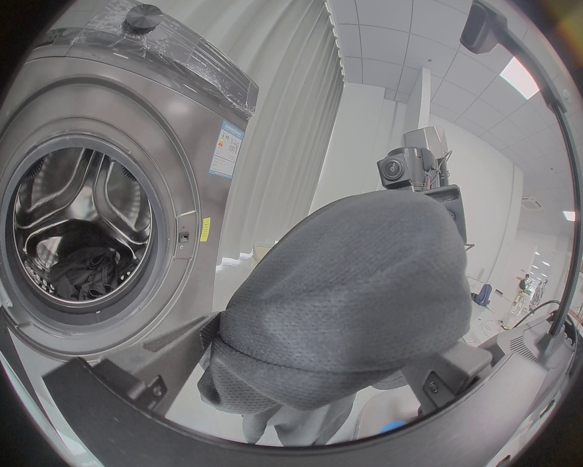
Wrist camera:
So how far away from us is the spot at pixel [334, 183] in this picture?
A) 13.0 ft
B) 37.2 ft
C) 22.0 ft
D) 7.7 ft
D)

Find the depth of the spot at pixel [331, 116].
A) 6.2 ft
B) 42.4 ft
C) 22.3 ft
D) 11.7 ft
A)

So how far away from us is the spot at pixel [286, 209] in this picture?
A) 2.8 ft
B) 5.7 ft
B)

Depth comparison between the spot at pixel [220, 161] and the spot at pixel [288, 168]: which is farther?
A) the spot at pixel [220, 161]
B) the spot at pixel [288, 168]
B)

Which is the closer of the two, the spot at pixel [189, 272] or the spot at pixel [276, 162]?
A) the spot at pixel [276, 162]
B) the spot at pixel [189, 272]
B)

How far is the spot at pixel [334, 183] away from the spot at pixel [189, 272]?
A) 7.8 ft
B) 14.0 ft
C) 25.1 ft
A)

